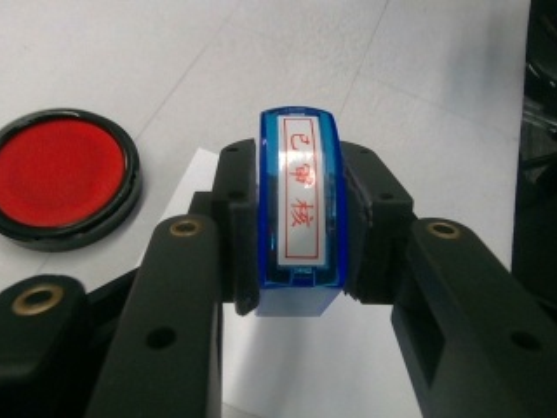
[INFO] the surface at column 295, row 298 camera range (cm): 10.2
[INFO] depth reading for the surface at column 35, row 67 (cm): 20.4
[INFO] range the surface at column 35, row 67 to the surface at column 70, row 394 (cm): 20.9
